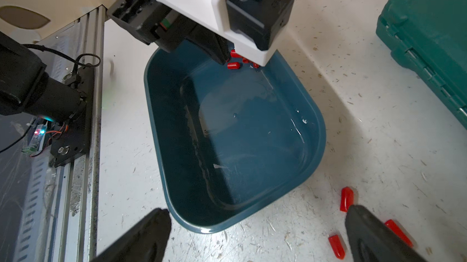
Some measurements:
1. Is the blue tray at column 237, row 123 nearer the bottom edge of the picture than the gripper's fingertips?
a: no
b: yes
a
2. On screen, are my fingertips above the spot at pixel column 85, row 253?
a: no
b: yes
b
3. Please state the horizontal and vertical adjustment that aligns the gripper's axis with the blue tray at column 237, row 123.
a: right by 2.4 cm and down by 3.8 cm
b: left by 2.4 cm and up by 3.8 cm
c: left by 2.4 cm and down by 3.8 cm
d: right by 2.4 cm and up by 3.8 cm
c
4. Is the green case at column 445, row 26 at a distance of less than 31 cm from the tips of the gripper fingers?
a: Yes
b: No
a
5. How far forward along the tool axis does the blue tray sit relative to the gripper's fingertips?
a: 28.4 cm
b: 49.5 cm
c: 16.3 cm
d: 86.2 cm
c
